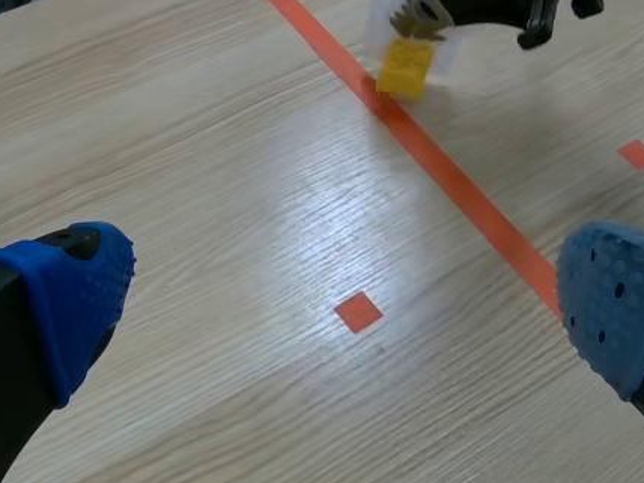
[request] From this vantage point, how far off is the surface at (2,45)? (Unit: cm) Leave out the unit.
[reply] 46.5
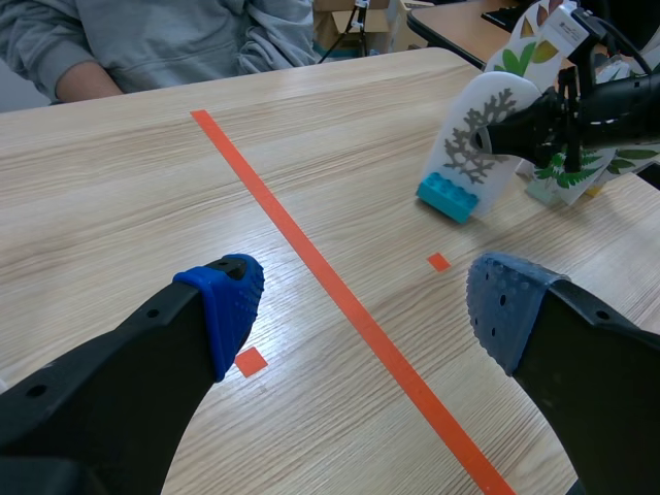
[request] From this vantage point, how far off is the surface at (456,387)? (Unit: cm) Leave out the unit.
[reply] 33.8
